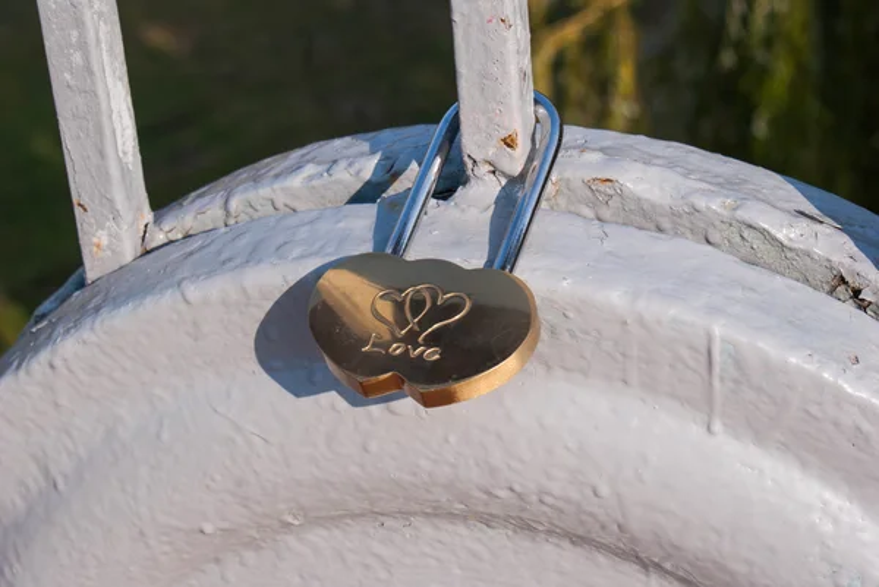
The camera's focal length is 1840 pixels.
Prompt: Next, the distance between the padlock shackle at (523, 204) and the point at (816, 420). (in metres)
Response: That's roughly 0.085 metres.

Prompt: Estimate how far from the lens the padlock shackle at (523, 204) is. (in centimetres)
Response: Somewhere near 44.0 centimetres.

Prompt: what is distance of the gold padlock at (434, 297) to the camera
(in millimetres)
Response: 423 millimetres from the camera.

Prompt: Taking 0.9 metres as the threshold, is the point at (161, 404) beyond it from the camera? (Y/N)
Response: N

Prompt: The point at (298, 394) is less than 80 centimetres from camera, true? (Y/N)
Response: Y

